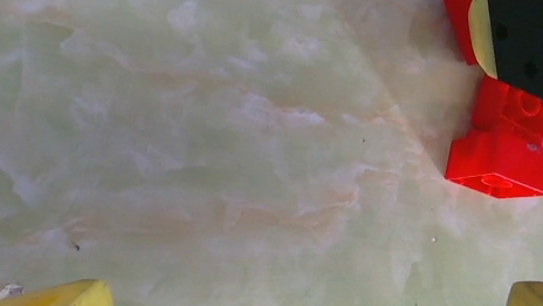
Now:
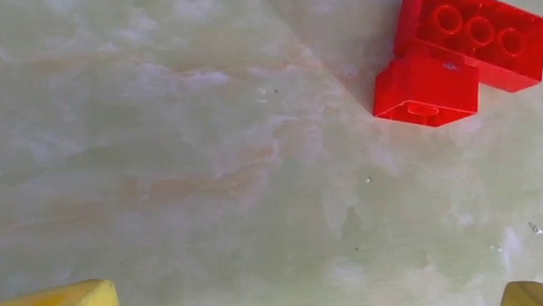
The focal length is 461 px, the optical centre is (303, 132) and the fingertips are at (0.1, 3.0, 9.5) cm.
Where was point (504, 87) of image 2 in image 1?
out of view
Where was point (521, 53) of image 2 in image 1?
out of view
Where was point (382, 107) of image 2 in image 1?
[458, 172]
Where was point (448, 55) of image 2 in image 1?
[529, 136]
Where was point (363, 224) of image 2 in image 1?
[424, 281]
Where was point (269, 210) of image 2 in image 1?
[343, 254]
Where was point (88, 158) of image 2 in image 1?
[185, 176]
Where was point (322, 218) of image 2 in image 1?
[389, 269]
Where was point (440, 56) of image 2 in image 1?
[523, 136]
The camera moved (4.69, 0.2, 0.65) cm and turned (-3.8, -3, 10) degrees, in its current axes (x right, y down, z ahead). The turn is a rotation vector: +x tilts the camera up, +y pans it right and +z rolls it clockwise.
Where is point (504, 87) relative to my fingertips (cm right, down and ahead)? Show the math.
Same point in image 1: out of view, so can't triangulate
Depth by eye ≈ 21.4 cm
Right of the camera = (x - centre x) × depth / focal length = (504 - 303) × 21.4 / 461 = 9.3 cm
Down from the camera = (y - centre y) × depth / focal length = (87 - 132) × 21.4 / 461 = -2.1 cm
From the fingertips = (right, down, depth) - fingertips = (9.3, -2.1, 21.4) - (0.1, 3.0, 9.5) = (9.2, -5.1, 11.9) cm
Is that point where the fingertips would close? no
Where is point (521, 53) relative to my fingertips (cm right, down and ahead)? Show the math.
Same point in image 1: out of view, so can't triangulate
Depth by eye ≈ 20.1 cm
Right of the camera = (x - centre x) × depth / focal length = (521 - 303) × 20.1 / 461 = 9.5 cm
Down from the camera = (y - centre y) × depth / focal length = (53 - 132) × 20.1 / 461 = -3.4 cm
From the fingertips = (right, down, depth) - fingertips = (9.5, -3.4, 20.1) - (0.1, 3.0, 9.5) = (9.4, -6.4, 10.6) cm
Is that point where the fingertips would close? no
